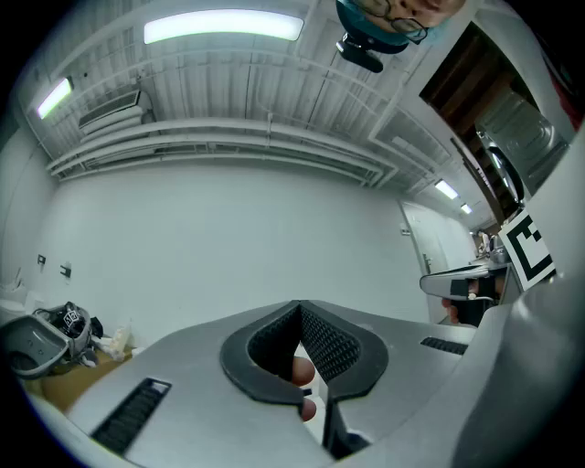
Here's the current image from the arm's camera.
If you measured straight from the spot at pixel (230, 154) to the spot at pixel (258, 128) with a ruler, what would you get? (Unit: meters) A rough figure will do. Just about 0.42 meters.
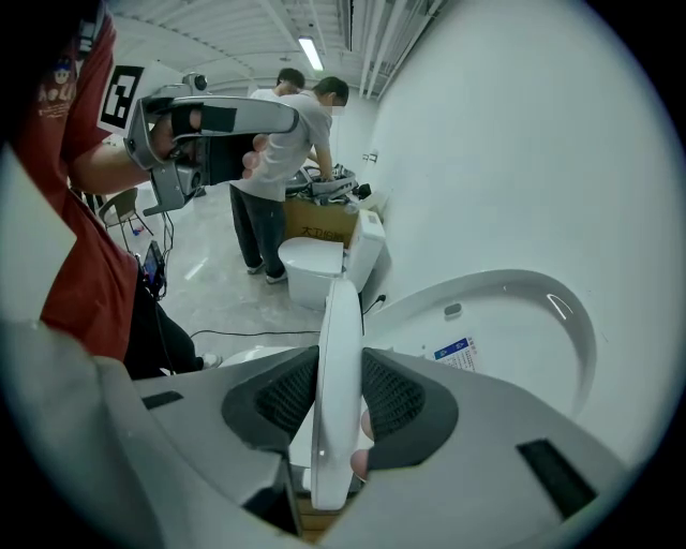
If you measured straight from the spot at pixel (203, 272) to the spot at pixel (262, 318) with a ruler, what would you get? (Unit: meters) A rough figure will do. Just about 0.71 meters.
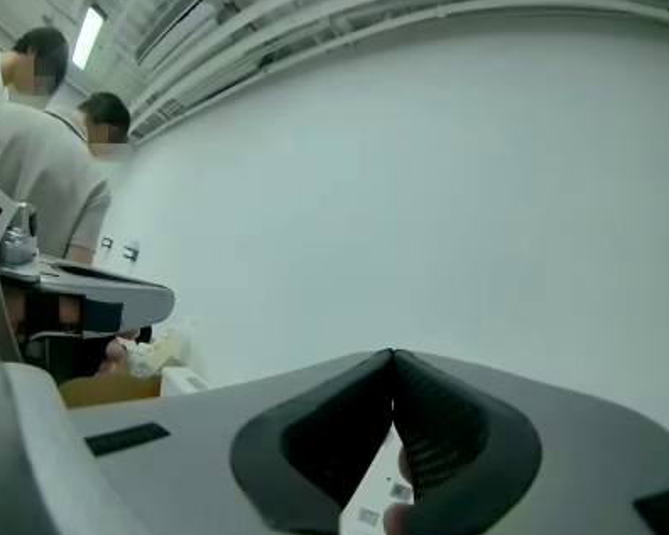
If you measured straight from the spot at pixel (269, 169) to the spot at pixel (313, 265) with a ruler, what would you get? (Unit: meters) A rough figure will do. Just about 0.63 meters.
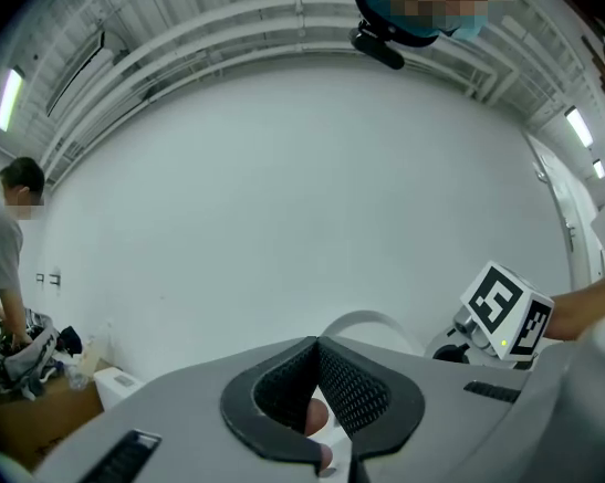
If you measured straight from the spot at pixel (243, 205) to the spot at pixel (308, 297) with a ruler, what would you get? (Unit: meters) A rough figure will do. Just about 0.40 meters.
